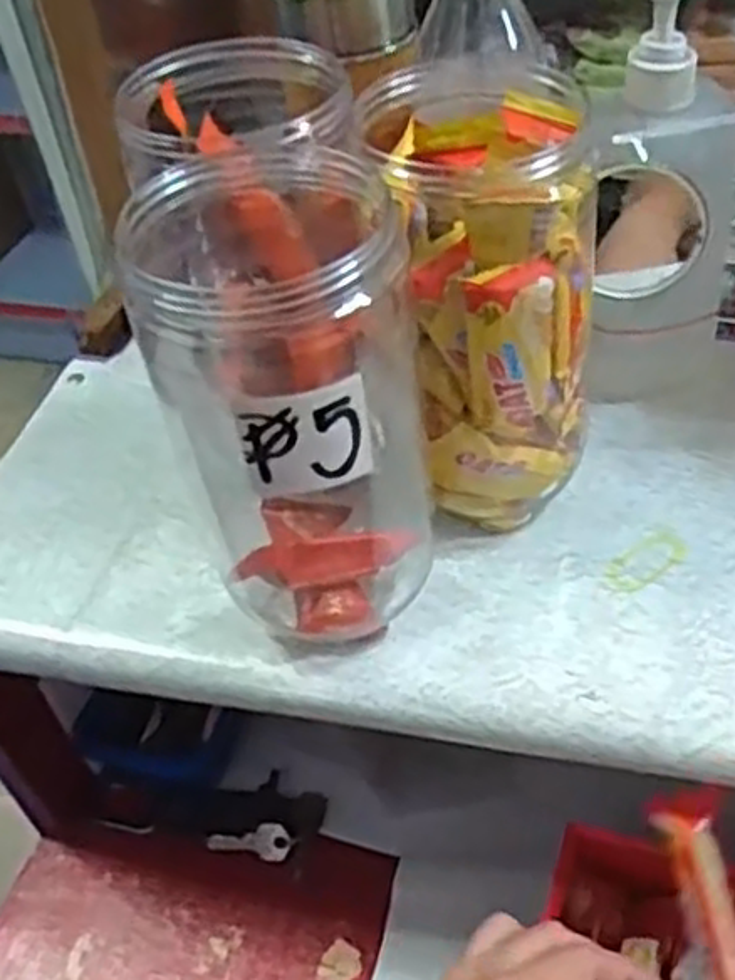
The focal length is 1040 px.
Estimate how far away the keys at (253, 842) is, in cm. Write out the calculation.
Edge pixels: (209, 836), (290, 852)
Real size ~ 4.7 cm
Apparent size = sqrt((290 - 209)**2 + (852 - 836)**2) = 83 px
Depth = focal length * real size / apparent size = 1040 * 4.7 / 83 = 58.9 cm
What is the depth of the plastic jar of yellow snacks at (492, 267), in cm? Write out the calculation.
Edge pixels: (431, 60), (528, 522)
Real size ~ 20.4 cm
Apparent size = sqrt((528 - 431)**2 + (522 - 60)**2) = 472 px
Depth = focal length * real size / apparent size = 1040 * 20.4 / 472 = 44.9 cm
